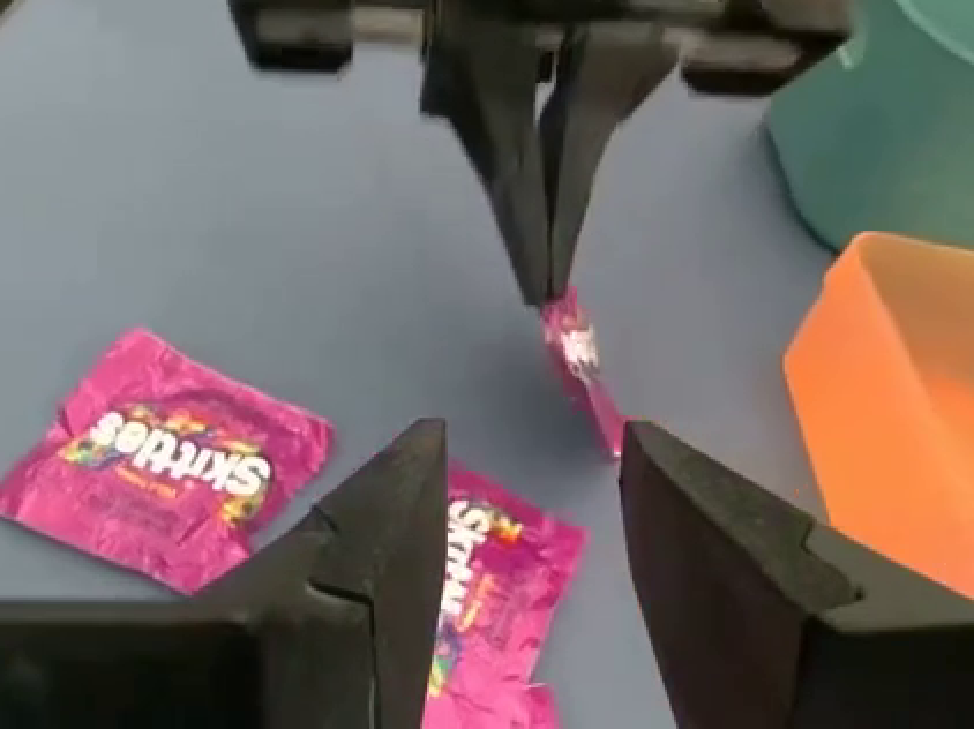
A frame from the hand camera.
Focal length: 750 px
(1) How long would a straight line from the magenta-pink candy packet located at (566, 321) to the magenta packet located at (171, 460) be?
Solution: roughly 12.9 centimeters
(2) Is the magenta packet located at (171, 460) more than 20 centimeters wide, edge to edge? Write 1 for yes and 0 for no.
Solution: 0
(3) distance from camera to the magenta packet located at (171, 460)?
Solution: roughly 23.1 centimeters
(4) Where along the depth axis is the magenta-pink candy packet located at (566, 321), counting from the camera?
Solution: roughly 23.1 centimeters
